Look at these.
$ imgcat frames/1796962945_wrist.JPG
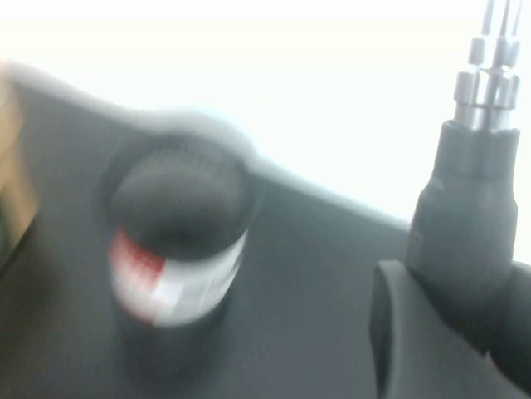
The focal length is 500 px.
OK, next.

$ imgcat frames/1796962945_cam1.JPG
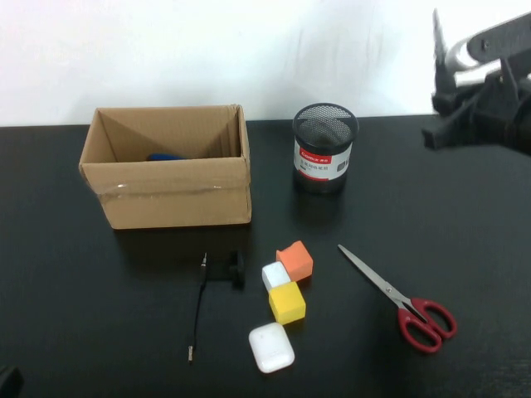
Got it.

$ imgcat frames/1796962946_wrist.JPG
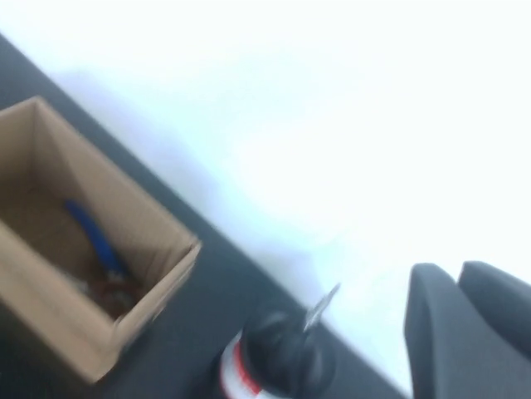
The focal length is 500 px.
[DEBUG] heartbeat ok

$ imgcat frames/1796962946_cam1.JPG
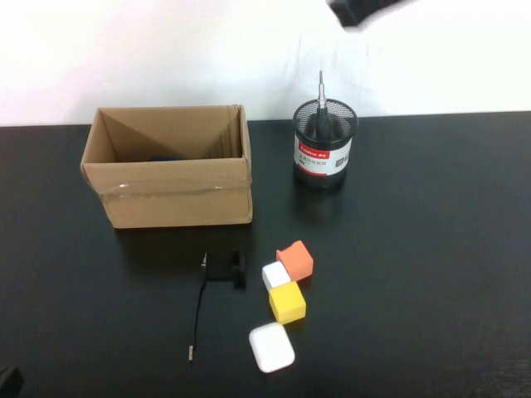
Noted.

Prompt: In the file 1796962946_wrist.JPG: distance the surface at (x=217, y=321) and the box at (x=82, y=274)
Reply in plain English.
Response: roughly 0.170 metres

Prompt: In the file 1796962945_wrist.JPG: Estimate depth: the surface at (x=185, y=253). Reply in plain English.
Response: Roughly 0.403 metres.

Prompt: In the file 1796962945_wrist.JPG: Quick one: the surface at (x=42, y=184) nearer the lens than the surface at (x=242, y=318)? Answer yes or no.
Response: No.

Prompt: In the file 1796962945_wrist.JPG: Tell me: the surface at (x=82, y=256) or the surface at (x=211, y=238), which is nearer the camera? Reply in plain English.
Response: The surface at (x=211, y=238).

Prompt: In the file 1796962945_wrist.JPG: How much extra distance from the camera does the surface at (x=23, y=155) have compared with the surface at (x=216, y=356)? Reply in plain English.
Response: Depth difference is 0.165 metres.

